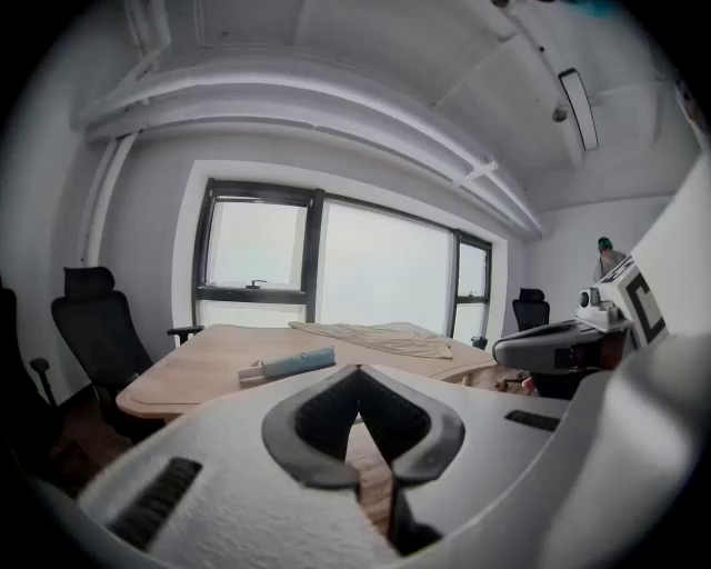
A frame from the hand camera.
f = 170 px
From the camera, how far is the surface at x=442, y=248? -> 1.93 metres
From where this photo was taken, how far away is the surface at x=408, y=266? -> 1.74 metres
what is distance between the surface at x=296, y=340 and the surface at x=399, y=259 -> 1.29 metres
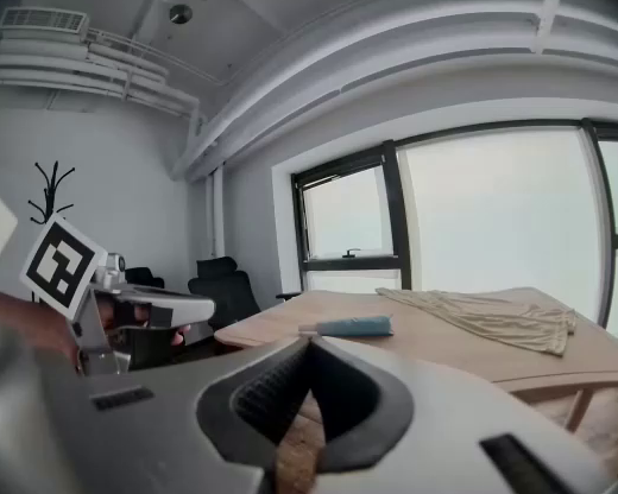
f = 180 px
From the camera, how far is the surface at x=367, y=139? -> 1.16 metres
From where this photo was taken, how far away is the surface at x=244, y=116? -> 1.14 metres
what is distance between the surface at x=289, y=122 and the surface at x=294, y=264 -> 1.20 metres
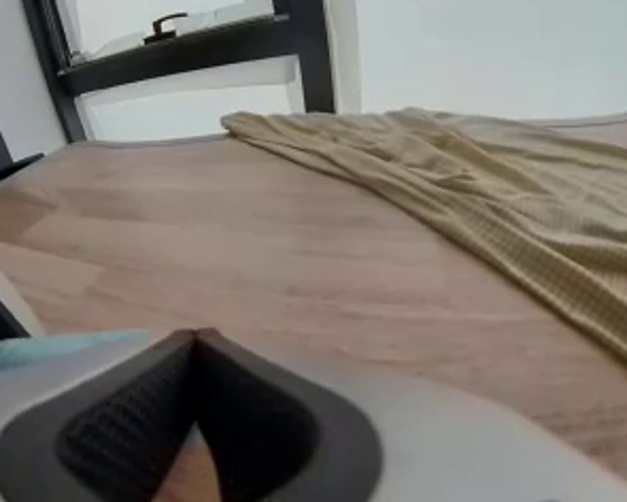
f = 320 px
From the camera, how far is the surface at x=249, y=88? -> 0.82 metres
From where this photo was taken, how far away is the surface at x=145, y=24? -> 0.72 metres
what is distance between the surface at x=273, y=137 and the surface at x=443, y=122 -> 0.27 metres
